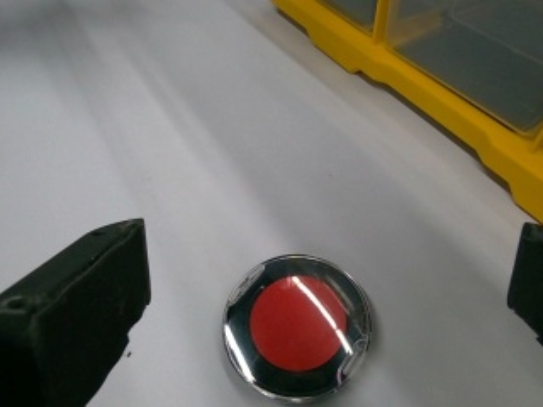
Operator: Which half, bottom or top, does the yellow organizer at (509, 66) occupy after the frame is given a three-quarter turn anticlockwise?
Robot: bottom
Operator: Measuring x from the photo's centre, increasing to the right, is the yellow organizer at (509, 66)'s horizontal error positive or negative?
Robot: positive
